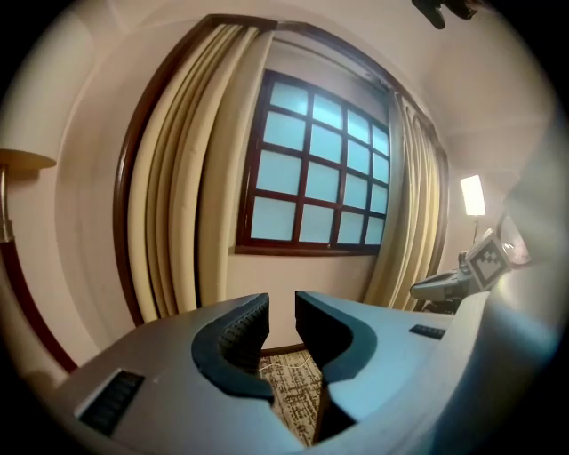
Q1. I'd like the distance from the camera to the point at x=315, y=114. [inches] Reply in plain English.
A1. The point at x=315, y=114 sits 27.2 in from the camera.

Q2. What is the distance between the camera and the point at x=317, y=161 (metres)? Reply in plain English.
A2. From the lens, the point at x=317, y=161 is about 0.738 m away.

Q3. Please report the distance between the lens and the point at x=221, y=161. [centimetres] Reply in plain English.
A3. From the viewpoint of this photo, the point at x=221, y=161 is 36.2 cm away.

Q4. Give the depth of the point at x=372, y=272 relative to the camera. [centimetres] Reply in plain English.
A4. The range from the camera to the point at x=372, y=272 is 100.3 cm.

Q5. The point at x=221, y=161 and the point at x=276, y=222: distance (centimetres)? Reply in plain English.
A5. Taking depth into account, the point at x=221, y=161 and the point at x=276, y=222 are 42.9 cm apart.

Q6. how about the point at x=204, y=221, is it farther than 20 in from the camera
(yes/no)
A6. No.

